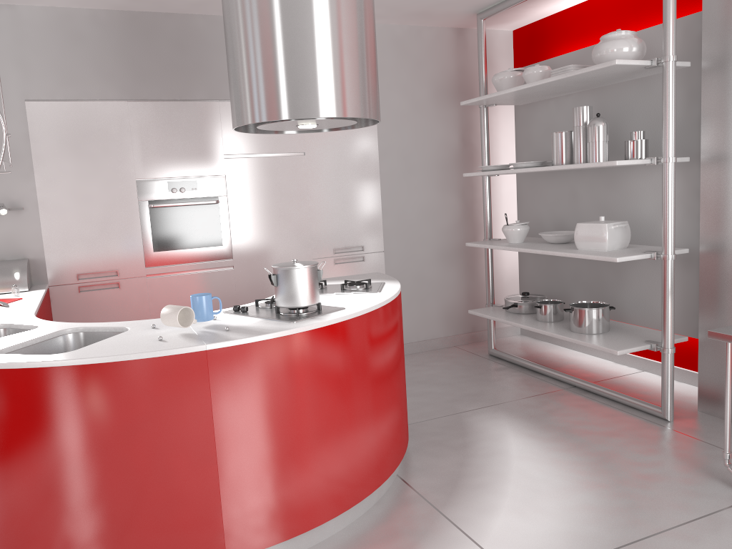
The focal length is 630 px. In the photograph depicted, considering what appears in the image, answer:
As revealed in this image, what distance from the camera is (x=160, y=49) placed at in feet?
13.8

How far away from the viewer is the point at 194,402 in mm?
2139

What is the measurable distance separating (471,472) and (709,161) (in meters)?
2.07

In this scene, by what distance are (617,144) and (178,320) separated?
300 centimetres

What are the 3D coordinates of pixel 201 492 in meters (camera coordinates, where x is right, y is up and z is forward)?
(-0.56, -0.75, 2.18)

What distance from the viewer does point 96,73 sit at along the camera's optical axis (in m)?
4.08

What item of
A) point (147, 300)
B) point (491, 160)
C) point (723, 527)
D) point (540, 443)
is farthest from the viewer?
point (491, 160)

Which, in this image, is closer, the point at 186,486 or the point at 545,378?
the point at 186,486

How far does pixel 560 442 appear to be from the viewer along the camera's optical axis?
3.29 metres

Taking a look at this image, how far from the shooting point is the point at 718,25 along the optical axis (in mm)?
3248

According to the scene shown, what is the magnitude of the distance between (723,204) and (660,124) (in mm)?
659

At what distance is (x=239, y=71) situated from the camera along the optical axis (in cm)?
254

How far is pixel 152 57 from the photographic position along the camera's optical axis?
4.20m

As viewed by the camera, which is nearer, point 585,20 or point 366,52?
point 366,52

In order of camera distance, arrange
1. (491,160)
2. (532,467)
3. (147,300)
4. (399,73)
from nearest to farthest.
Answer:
(532,467), (147,300), (399,73), (491,160)

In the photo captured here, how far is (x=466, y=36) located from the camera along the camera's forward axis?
16.8ft

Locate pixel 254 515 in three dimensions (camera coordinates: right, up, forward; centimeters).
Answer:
(-40, -86, 227)

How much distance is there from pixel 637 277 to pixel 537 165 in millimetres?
951

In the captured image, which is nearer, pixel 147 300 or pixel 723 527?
pixel 723 527

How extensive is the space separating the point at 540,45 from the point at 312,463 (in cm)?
398

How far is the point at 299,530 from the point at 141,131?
2927 mm

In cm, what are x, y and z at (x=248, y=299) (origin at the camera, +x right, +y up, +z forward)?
(-86, -19, 462)

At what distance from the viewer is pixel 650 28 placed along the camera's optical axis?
3.71 metres
